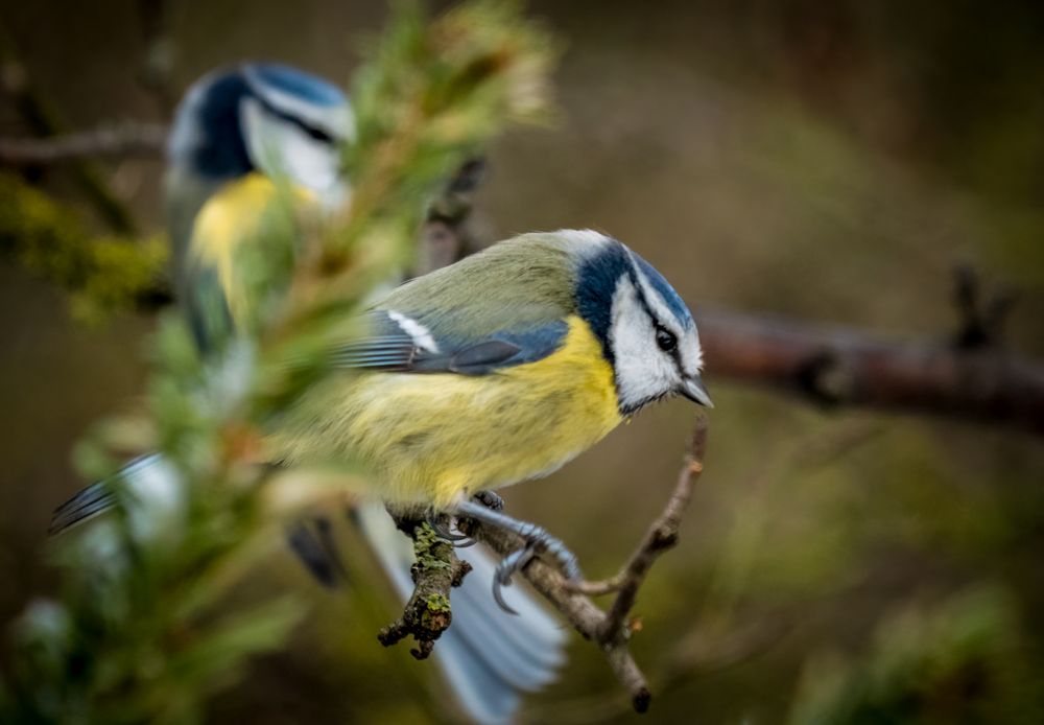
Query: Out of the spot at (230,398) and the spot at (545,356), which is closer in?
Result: The spot at (230,398).
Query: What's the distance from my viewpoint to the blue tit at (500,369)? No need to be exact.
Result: 21 centimetres.
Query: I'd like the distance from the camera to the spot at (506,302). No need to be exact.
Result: 22 centimetres.
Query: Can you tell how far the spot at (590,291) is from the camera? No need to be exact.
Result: 21 centimetres.
